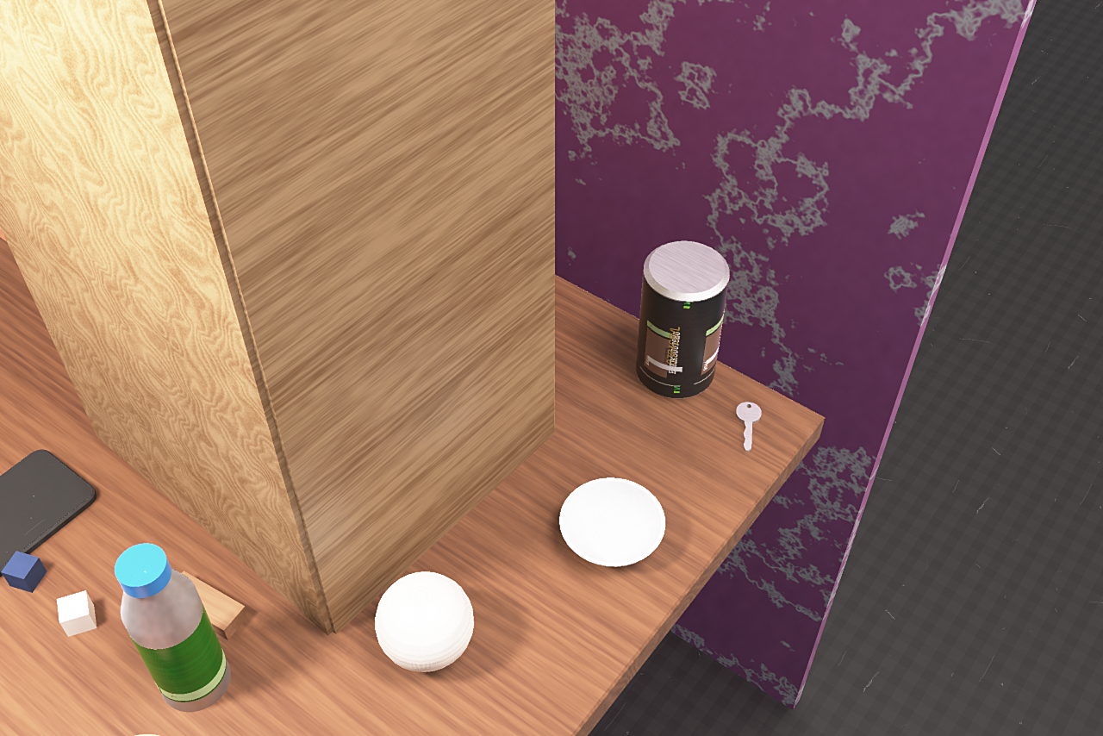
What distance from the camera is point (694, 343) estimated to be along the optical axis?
3.059ft

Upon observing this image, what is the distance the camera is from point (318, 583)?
79.6 cm

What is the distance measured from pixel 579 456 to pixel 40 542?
1.348 ft

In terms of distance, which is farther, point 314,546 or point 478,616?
point 478,616

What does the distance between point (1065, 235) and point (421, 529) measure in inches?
72.40

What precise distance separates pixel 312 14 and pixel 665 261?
1.436ft

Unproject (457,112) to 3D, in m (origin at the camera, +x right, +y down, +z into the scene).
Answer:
(-0.051, -0.139, 0.652)

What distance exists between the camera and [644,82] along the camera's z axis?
1109 millimetres

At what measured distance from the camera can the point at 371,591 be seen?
33.61 inches

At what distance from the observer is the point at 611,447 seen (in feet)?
3.13

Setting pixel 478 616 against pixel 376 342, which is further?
pixel 478 616

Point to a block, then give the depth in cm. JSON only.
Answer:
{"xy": [24, 571], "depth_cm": 85.6}

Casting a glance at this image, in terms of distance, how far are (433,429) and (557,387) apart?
0.21m

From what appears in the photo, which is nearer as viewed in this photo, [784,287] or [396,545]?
[396,545]

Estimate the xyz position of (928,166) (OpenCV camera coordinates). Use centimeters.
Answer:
(30.6, -16.3, 97.1)

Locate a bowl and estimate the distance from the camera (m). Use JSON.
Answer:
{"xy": [612, 521], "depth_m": 0.902}

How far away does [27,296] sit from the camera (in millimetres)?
1066

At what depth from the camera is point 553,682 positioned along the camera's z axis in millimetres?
819

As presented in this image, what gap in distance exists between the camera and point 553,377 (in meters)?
0.91
